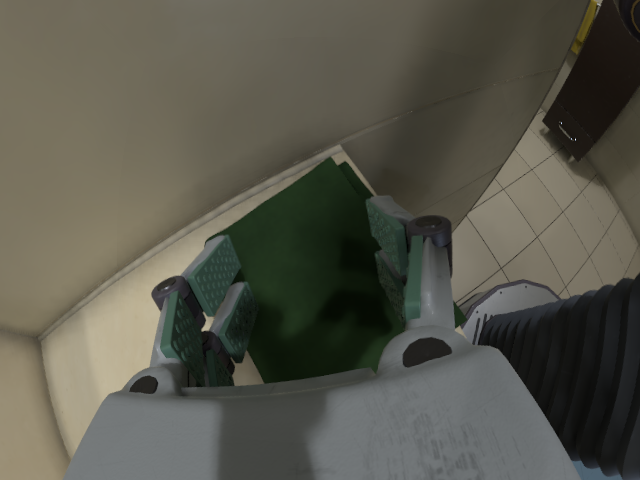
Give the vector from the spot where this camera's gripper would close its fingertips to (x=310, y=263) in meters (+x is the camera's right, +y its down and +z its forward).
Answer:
(0.000, 0.001, 0.051)

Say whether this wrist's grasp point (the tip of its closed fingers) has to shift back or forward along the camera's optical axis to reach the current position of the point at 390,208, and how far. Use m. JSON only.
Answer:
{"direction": "back", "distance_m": 0.024}

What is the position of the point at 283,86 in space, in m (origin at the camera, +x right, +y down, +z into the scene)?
(-0.023, -0.098, 0.144)

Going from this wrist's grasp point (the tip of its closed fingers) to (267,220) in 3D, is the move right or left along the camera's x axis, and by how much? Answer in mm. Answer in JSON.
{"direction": "left", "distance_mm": 34}

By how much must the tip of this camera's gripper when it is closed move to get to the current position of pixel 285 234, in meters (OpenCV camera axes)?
(-0.019, -0.020, 0.062)

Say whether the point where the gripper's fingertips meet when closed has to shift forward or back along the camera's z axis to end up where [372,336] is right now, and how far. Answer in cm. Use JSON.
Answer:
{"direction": "forward", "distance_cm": 2.7}

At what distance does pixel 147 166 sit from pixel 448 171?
42.0cm

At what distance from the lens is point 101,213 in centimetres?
14.6

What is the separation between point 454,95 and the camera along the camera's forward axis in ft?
0.728

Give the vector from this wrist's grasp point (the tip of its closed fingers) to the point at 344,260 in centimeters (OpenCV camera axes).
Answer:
(2.3, -0.2, 4.9)

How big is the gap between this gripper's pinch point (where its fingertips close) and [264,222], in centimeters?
8.1

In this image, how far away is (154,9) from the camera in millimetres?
67

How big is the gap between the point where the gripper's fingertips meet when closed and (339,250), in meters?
0.056

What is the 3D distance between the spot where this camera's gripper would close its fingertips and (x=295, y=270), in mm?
52

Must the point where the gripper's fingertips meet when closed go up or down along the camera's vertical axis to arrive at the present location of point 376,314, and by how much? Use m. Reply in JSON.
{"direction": "down", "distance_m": 0.033}

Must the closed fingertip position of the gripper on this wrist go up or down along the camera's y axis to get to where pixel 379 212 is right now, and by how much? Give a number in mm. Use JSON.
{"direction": "up", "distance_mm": 27}

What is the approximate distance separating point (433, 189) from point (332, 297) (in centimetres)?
34.9

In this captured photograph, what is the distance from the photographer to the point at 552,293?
635mm

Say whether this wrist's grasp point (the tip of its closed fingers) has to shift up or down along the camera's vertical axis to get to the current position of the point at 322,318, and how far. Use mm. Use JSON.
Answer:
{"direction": "down", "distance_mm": 36}

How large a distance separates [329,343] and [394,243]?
9.6 cm
